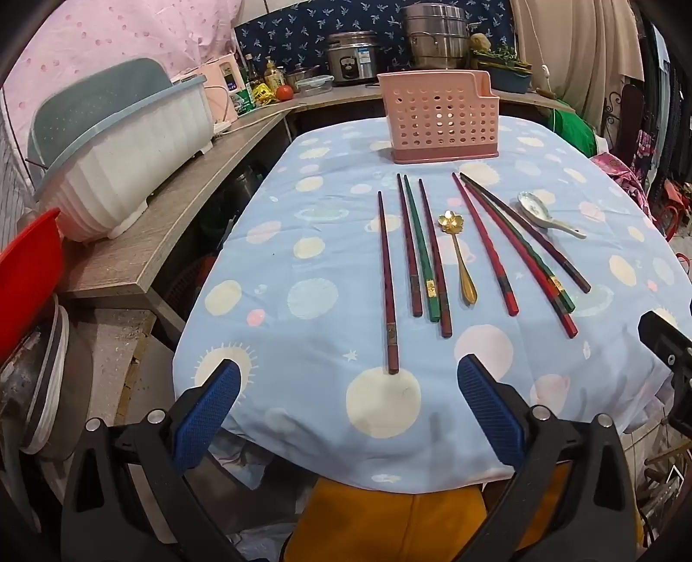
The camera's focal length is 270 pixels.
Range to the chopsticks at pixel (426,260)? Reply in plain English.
It's about 24.1 cm away.
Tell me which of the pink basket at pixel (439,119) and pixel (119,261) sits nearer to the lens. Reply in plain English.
That would be pixel (119,261).
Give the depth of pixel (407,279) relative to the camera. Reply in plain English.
The camera is 23.4 cm from pixel (407,279).
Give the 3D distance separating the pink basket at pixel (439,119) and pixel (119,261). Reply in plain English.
roughly 48.9 cm
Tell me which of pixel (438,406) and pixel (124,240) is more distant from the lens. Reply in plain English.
It's pixel (124,240).
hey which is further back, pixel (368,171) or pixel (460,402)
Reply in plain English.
Pixel (368,171) sits farther back.
